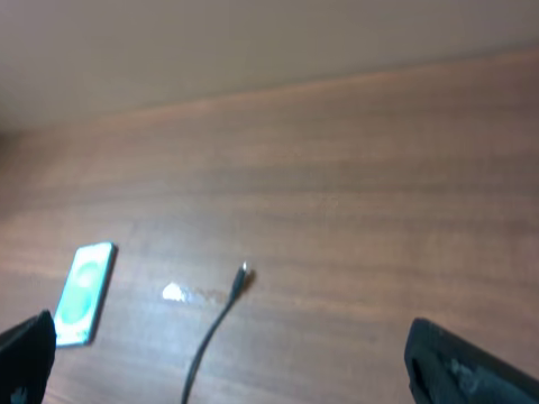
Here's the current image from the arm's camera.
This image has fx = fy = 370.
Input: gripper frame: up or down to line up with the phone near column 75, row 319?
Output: The gripper should go down.
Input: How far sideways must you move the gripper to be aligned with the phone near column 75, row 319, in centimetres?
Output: It's 20.1 centimetres left.
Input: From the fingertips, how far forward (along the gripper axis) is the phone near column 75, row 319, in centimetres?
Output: 28.7 centimetres or so.
